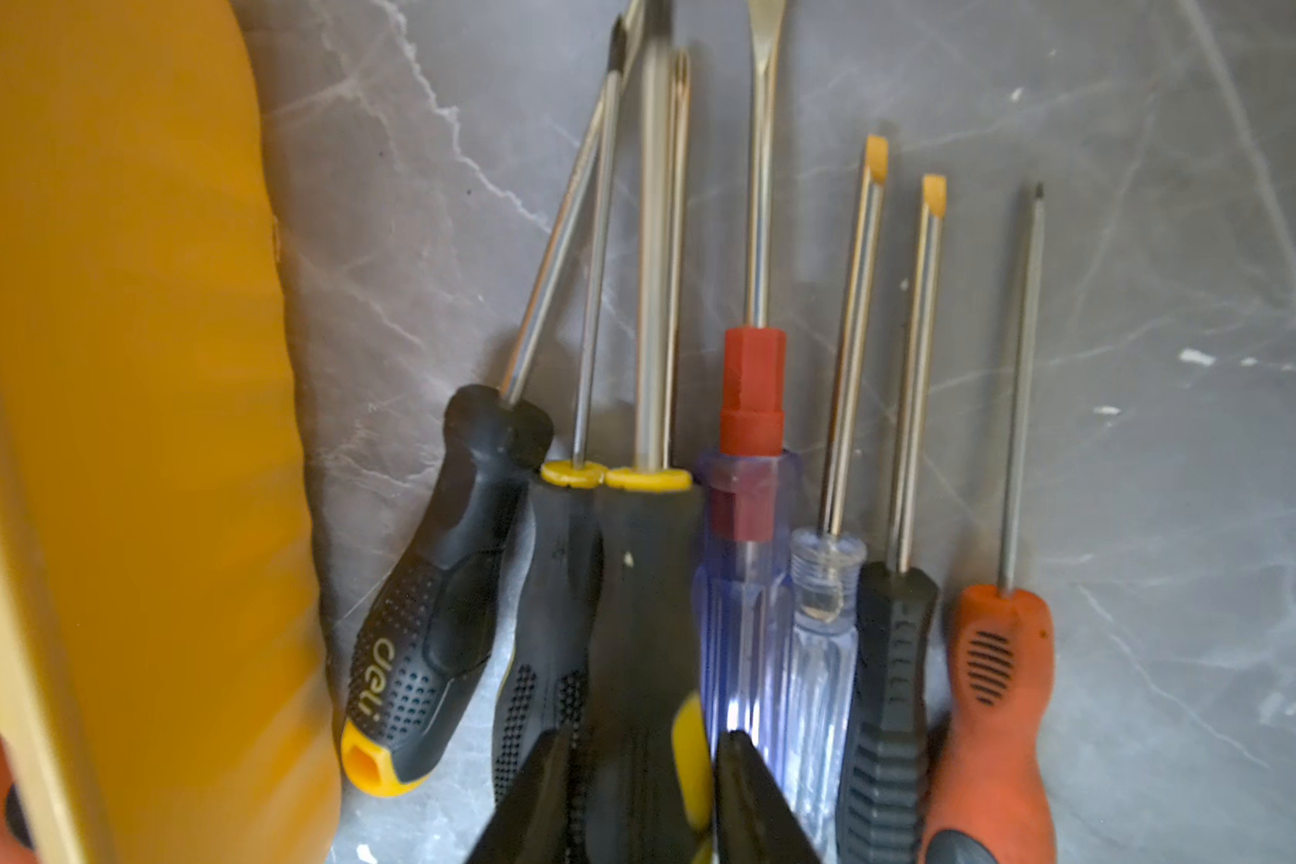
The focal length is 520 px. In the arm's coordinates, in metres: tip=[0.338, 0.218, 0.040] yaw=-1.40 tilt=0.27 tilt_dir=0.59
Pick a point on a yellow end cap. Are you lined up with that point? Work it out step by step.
Yellow end cap: at (368, 766)
Spot straight below the gripper: (628, 758)
Offset right in the picture ≈ -0.055 m
Offset up in the picture ≈ -0.013 m
Picture right, in the arm's axes = (cos(yaw), sin(yaw)) = (cos(-1.40), sin(-1.40)) = (0.170, -0.985)
Picture up, in the arm's axes = (-sin(yaw), cos(yaw)) = (0.985, 0.170)
Move = offset right × picture right + offset up × picture up = -0.055 × (0.170, -0.985) + (-0.013) × (0.985, 0.170) = (-0.022, 0.052) m
Goal = tip + move = (0.338, 0.218) + (-0.022, 0.052) = (0.316, 0.270) m
Length of the move = √((-0.022)² + 0.052²) = 0.056 m
Lined up (within 0.02 m)? 0.056 ≥ 0.02, so no
